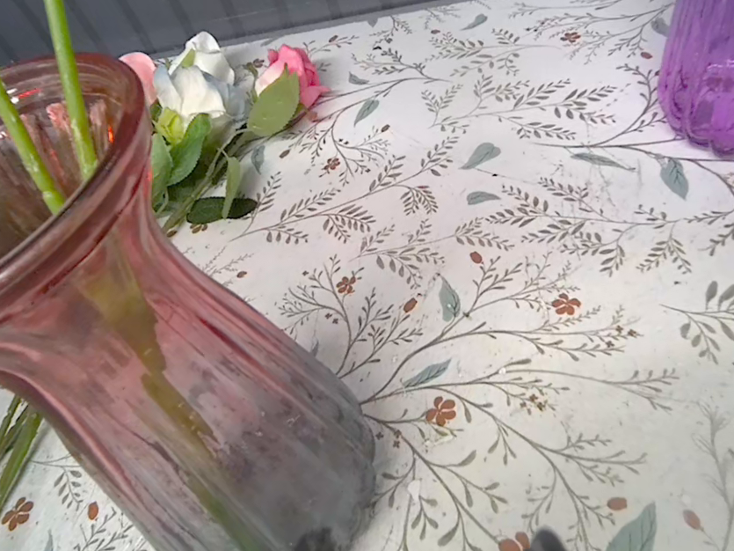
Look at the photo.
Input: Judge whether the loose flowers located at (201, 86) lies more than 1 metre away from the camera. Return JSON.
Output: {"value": false}
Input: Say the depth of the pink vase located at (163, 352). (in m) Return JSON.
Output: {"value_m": 0.180}
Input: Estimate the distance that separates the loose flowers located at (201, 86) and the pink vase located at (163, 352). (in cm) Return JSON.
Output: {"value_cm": 32.2}
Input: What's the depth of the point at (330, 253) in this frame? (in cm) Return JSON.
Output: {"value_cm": 40.8}
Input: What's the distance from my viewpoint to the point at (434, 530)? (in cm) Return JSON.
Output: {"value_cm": 28.6}
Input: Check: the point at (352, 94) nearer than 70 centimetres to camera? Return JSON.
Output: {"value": true}
